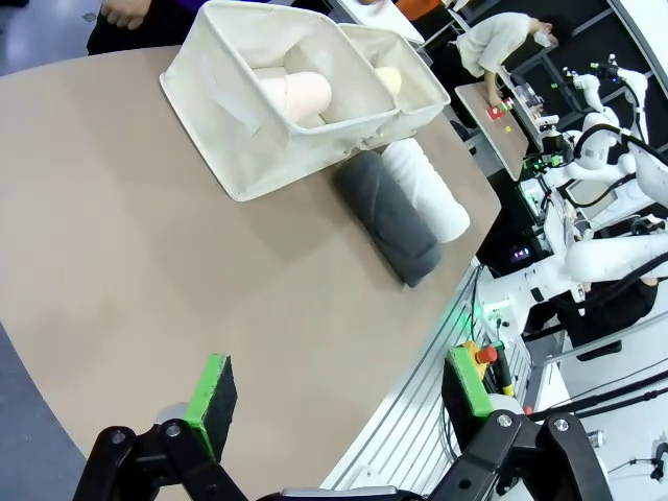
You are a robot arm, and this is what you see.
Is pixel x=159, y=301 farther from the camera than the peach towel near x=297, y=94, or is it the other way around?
The more distant is the peach towel near x=297, y=94.

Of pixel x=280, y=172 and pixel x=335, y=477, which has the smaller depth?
The closer one is pixel x=280, y=172.

